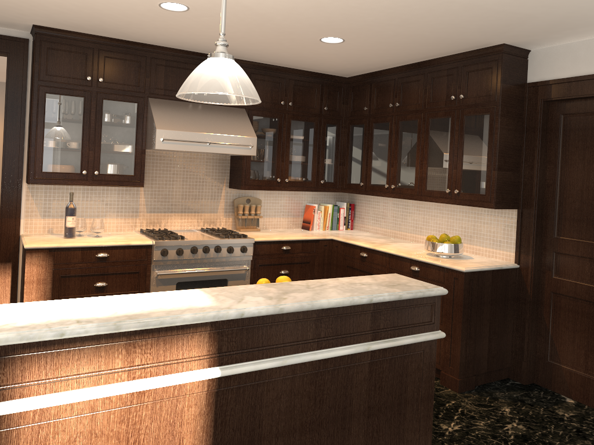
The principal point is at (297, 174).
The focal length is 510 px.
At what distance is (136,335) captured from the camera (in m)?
1.52

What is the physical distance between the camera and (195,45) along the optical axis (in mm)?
4427

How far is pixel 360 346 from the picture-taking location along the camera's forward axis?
1.94m

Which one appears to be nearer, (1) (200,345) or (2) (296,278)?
(1) (200,345)

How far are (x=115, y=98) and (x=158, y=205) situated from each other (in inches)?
43.4

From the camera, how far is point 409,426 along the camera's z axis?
6.94 feet

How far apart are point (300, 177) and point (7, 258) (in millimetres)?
2743

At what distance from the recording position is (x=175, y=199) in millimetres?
4951

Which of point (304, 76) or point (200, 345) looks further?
point (304, 76)

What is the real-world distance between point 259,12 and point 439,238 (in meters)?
2.29

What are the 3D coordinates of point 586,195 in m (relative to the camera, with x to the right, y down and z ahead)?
(2.08, 0.15, 3.69)

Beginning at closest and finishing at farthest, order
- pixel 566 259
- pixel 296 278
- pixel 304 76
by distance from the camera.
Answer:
pixel 566 259, pixel 296 278, pixel 304 76

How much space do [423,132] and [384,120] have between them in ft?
1.82

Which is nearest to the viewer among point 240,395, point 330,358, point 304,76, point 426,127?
point 240,395

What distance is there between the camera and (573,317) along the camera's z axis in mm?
3738

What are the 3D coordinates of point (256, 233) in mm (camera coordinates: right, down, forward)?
(-398, 589, 5055)

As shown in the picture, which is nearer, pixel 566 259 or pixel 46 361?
pixel 46 361

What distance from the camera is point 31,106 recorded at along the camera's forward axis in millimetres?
4030

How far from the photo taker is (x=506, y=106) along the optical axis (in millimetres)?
3919

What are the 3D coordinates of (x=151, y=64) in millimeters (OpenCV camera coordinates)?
(-1280, -968, 4495)

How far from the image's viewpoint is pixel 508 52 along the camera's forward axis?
3911mm

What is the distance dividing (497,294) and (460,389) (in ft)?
2.49

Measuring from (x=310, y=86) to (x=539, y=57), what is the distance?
222 cm
